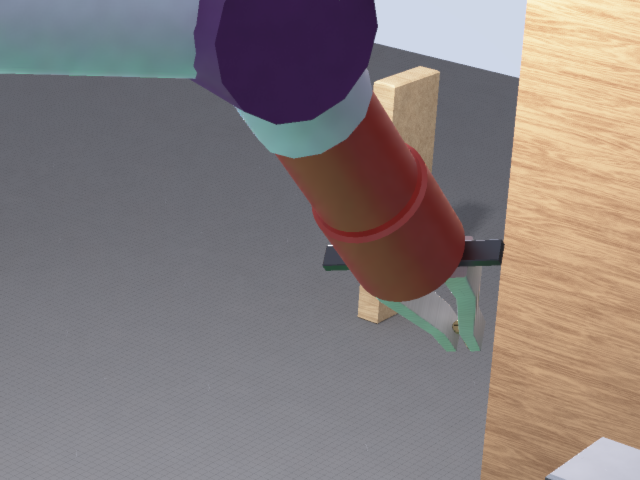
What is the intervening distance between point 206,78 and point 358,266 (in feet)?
0.58

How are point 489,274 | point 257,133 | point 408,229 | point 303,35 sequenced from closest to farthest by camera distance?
1. point 303,35
2. point 257,133
3. point 408,229
4. point 489,274

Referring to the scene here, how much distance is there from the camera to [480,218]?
462.3 cm

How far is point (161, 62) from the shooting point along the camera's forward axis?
2.595 ft

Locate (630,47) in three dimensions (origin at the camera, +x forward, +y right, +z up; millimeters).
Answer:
(2522, 408, 253)

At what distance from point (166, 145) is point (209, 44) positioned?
425.0 centimetres

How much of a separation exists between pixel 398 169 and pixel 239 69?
14.2 cm

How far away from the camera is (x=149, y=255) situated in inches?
168.34

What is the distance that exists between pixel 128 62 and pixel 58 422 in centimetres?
275.8

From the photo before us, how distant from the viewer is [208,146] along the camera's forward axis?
197.57 inches

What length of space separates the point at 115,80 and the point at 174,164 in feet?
2.46

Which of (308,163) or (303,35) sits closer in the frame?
(303,35)

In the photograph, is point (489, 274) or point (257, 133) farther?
point (489, 274)

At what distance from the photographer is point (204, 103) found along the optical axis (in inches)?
211.51

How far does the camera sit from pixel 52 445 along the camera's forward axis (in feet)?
11.16

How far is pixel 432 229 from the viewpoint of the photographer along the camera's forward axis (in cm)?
93.1

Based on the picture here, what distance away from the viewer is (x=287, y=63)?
79.0 centimetres

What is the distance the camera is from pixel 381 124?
34.62 inches

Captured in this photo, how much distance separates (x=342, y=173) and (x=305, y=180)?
0.76 inches

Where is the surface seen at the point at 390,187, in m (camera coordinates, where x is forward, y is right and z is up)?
(0.898, 0.033, 0.025)

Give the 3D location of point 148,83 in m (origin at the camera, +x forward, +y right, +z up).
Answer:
(5.524, -0.493, 0.450)

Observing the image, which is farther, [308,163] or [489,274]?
[489,274]

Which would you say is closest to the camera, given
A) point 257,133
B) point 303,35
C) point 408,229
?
point 303,35
